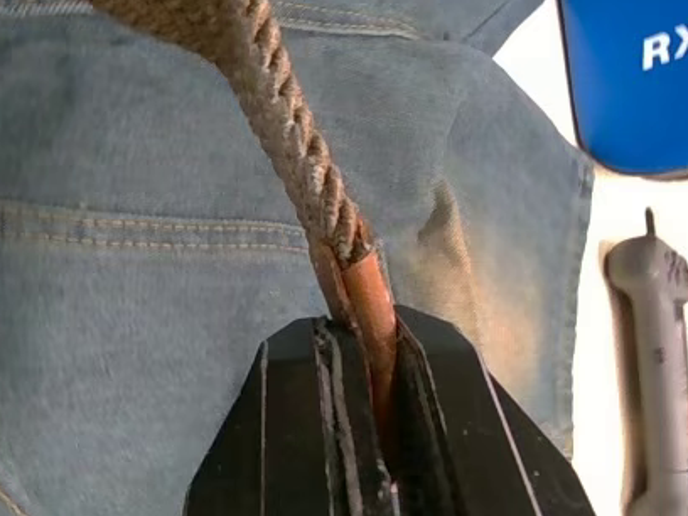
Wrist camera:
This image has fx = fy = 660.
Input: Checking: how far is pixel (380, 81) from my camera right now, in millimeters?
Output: 296 millimeters
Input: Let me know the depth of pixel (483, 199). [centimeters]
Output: 35.6 centimeters
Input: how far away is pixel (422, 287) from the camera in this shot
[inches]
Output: 11.9 inches
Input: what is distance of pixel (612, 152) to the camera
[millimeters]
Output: 452 millimeters
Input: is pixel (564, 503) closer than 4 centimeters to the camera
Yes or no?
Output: no
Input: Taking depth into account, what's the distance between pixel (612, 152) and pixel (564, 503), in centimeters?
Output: 43.1 centimeters
